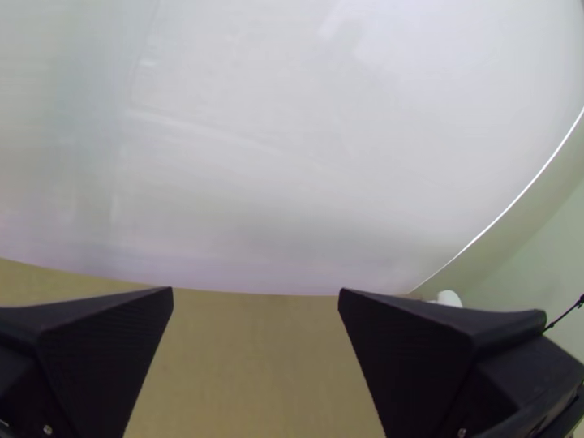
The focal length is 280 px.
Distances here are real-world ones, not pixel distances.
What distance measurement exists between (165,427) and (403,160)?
2.152 ft

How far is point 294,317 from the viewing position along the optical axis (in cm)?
56.2

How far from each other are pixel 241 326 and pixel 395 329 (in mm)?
459

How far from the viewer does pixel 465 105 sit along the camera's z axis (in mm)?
481

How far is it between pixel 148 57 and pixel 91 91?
98 mm

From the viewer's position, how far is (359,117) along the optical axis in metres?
0.455

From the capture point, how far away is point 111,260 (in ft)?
1.775

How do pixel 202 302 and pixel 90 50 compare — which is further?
pixel 202 302

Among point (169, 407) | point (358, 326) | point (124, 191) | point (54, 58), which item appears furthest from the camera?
point (124, 191)

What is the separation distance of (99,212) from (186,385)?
354mm

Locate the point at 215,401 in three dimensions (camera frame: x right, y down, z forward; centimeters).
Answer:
(-11.2, 29.0, 36.2)

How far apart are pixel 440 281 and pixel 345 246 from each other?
0.908 meters

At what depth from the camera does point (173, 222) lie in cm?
51.6

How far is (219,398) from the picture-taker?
1.209 feet

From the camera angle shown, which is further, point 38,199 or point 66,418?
point 38,199

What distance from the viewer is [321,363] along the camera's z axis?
51.6 centimetres

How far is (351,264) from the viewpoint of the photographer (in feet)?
2.717

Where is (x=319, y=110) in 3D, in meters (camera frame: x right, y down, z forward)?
(0.048, -0.174, 0.427)

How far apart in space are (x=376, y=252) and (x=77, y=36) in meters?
0.861

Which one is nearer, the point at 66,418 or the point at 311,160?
the point at 66,418

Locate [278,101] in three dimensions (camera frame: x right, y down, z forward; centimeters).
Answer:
(-1.7, -17.7, 39.7)

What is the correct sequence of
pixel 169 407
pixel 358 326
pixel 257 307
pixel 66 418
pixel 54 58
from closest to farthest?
1. pixel 66 418
2. pixel 358 326
3. pixel 54 58
4. pixel 169 407
5. pixel 257 307

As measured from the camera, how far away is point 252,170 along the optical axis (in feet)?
1.584
